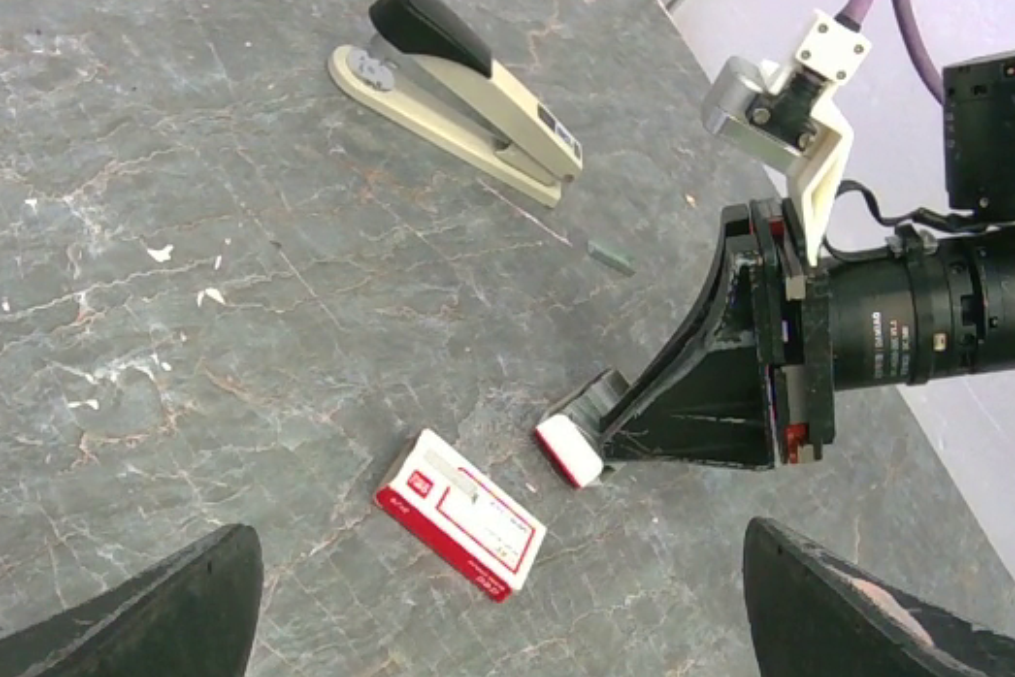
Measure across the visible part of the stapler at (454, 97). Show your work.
True size ≈ 14.1 cm
Edges: (376, 33), (563, 187)
Size in pixels = √((563 − 376)² + (187 − 33)²) = 242 px
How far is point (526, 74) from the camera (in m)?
0.581
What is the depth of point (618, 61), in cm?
69.1
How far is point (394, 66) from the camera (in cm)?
46.1
